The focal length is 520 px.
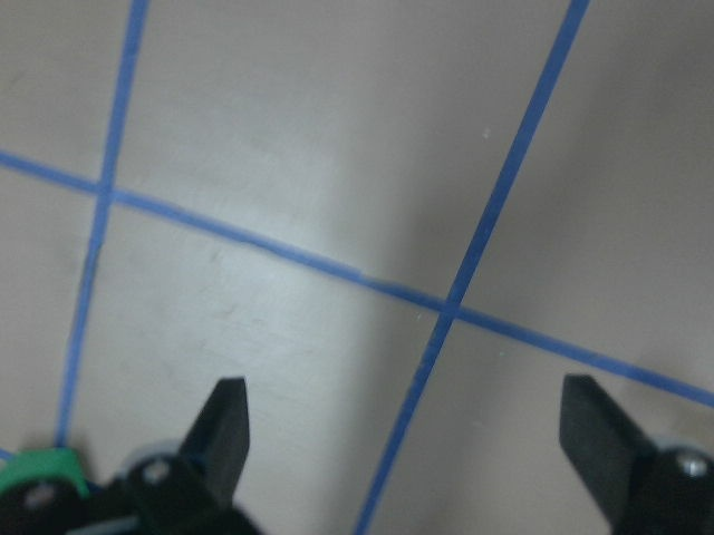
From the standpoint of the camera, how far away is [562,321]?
0.388 meters

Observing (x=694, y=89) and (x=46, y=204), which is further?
(x=46, y=204)

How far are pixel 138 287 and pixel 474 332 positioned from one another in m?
0.264

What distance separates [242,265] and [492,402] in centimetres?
22.2

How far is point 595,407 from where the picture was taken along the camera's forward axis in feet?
0.409

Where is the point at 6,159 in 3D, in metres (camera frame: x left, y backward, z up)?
(0.273, -0.393, 0.080)

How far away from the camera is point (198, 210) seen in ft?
1.282

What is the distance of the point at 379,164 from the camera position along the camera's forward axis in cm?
37.0

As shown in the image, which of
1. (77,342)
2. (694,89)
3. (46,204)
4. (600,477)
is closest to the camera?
(600,477)

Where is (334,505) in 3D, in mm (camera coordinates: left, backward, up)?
(28, -450, -207)

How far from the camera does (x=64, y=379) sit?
0.439 meters

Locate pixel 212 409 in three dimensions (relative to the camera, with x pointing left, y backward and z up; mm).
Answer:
(37, -127, -35)

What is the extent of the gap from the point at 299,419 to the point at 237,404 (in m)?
0.311

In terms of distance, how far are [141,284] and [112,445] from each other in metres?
0.153

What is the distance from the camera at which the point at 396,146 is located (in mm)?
365

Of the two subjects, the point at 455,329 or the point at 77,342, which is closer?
the point at 455,329

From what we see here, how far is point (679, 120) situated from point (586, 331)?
0.518ft

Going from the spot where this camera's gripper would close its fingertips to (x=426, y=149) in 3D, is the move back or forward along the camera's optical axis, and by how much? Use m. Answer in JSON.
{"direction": "forward", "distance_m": 0.205}

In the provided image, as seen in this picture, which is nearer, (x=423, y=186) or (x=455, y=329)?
(x=423, y=186)

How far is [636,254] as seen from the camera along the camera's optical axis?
370mm

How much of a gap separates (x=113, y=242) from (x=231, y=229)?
9.6cm

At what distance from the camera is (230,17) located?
35.2 centimetres

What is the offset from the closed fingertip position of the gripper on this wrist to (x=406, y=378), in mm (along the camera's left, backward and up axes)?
(-20, -252, -50)

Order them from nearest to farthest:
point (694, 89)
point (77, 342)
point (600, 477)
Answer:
point (600, 477), point (694, 89), point (77, 342)

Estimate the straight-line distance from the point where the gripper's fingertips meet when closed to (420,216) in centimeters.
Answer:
23.2

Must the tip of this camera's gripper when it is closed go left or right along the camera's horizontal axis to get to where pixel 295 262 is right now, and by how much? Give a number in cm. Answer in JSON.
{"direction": "left", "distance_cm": 6.5}

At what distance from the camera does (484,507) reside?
43.6 centimetres
